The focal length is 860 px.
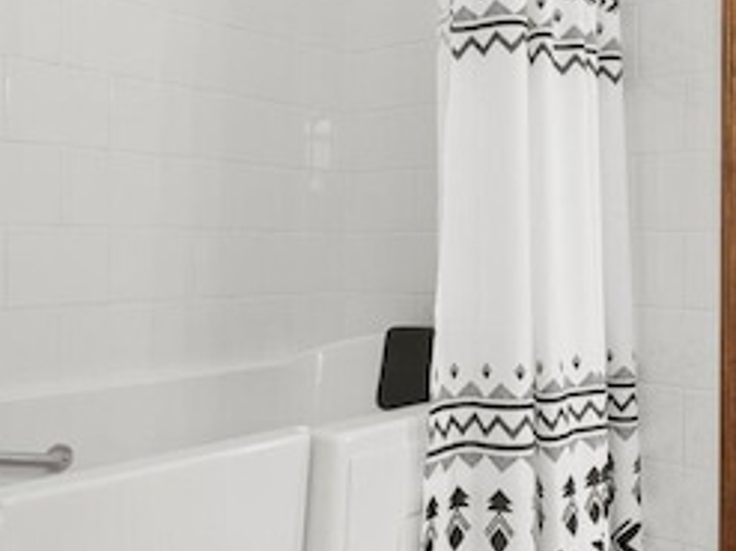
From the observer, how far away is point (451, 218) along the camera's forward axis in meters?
1.51

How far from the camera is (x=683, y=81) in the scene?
1.61 meters

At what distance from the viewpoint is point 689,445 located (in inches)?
63.9

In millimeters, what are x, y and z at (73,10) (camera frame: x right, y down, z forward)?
(-615, -575, 1957)

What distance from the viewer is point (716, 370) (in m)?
1.58

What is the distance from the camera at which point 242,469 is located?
1.27 m

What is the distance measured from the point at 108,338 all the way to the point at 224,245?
371mm

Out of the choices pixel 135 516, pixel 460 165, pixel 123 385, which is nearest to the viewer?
pixel 135 516

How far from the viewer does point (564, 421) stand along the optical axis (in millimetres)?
1500

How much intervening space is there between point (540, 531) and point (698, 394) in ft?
1.35

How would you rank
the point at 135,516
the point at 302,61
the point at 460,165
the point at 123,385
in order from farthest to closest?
the point at 302,61
the point at 123,385
the point at 460,165
the point at 135,516

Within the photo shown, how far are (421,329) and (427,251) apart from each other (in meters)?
0.26

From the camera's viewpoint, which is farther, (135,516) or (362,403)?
(362,403)

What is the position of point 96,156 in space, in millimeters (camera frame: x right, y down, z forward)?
(-578, -268, 2013)

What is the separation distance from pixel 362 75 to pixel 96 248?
859 mm

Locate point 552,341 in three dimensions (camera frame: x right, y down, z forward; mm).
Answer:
(335, 116, 1499)

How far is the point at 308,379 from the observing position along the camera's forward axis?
233 centimetres

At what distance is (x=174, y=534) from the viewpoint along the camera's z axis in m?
1.21

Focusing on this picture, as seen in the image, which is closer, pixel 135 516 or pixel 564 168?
pixel 135 516

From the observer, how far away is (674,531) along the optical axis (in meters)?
1.65

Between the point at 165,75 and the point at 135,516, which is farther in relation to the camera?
the point at 165,75

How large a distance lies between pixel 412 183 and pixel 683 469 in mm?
1046

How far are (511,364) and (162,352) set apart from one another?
993 mm
